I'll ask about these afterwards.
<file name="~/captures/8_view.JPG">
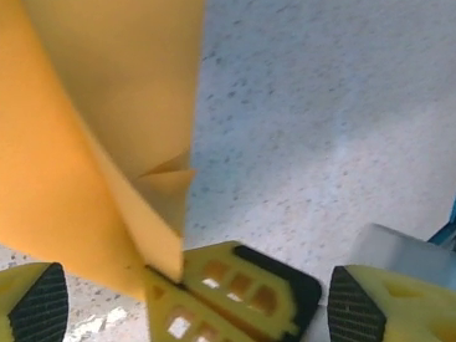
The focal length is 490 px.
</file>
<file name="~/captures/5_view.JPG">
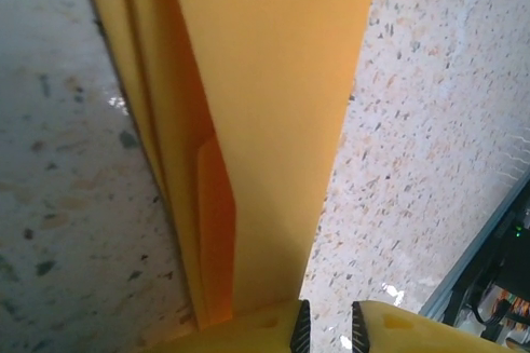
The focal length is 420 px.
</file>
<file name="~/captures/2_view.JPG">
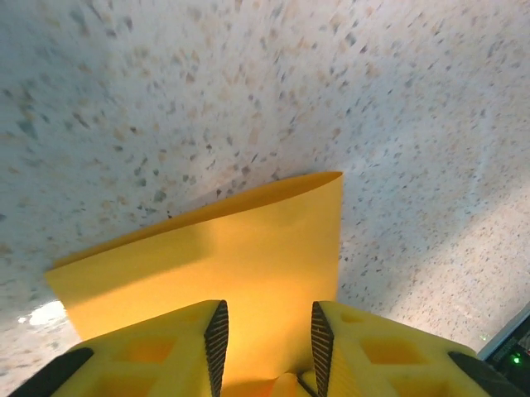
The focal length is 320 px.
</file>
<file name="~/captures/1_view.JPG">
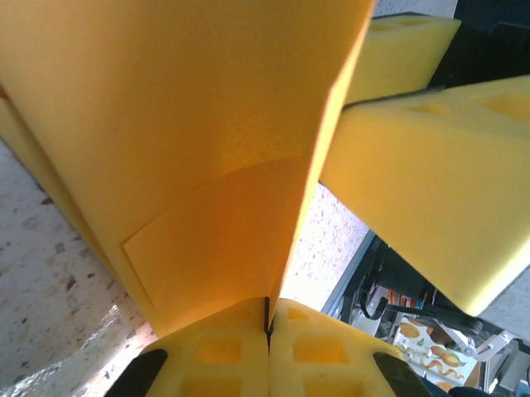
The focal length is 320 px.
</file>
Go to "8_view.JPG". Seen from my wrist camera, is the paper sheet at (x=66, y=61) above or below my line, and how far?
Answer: Up: 1.4 centimeters
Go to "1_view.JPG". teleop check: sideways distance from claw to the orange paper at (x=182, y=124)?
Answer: Left: 1.6 centimeters
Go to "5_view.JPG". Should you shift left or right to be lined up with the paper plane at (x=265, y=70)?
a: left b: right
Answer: a
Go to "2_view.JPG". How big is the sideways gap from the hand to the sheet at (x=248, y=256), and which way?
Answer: Left: 0.8 centimeters
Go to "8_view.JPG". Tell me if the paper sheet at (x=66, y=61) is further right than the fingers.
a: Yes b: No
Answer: b
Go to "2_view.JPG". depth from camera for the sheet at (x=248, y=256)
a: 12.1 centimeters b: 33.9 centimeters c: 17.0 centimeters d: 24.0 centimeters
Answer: a
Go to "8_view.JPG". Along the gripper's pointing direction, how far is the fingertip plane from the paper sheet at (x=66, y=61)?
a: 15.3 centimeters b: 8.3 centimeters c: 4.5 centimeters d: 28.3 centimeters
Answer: b
